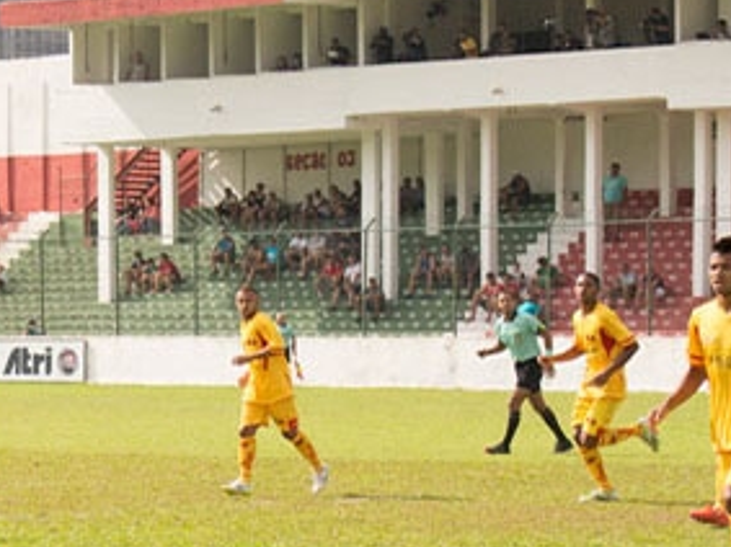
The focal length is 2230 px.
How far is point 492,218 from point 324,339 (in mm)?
5260

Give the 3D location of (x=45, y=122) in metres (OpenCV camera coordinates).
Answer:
(-9.60, -4.55, 66.67)

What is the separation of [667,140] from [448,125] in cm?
535

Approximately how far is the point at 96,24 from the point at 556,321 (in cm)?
1661

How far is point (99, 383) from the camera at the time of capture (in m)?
49.4

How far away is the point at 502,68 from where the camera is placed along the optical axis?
49987 millimetres

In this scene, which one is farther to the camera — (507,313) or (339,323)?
(339,323)

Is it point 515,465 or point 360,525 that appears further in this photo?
point 515,465

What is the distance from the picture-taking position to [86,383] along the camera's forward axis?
1943 inches

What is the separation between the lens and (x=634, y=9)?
53.4 m

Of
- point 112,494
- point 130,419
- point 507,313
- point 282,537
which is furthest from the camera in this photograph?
point 130,419

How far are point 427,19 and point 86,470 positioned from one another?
3203 centimetres

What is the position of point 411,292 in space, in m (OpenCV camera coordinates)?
(1.01, 0.43, 48.96)

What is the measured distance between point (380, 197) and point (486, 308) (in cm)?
739

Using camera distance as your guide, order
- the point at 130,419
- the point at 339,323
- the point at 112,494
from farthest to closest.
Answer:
1. the point at 339,323
2. the point at 130,419
3. the point at 112,494

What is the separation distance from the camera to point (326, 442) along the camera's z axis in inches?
1149

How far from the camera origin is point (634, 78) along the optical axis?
48.7 m

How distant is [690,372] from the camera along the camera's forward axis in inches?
534

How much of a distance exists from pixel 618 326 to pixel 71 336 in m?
31.9

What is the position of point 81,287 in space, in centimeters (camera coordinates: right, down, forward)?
(-700, 34, 5474)

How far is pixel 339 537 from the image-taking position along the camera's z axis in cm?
1691

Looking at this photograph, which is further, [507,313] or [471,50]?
[471,50]

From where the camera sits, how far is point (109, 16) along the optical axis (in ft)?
182
